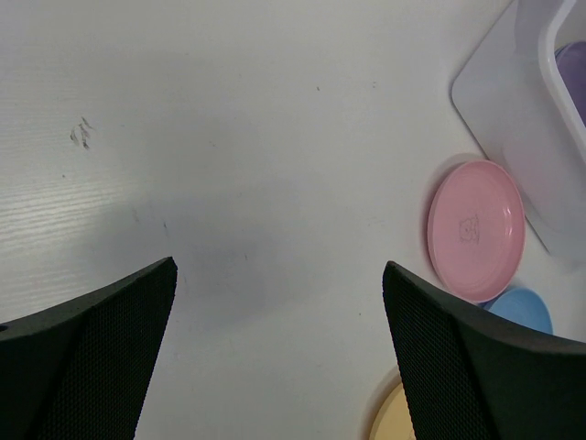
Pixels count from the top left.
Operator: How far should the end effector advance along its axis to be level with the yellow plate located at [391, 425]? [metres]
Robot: 0.009 metres.
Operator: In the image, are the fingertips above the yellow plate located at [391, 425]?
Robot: Yes.
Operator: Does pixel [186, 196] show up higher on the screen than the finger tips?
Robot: Yes.
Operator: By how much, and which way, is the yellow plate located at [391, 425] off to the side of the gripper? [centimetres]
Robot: Right by 13.3 centimetres.
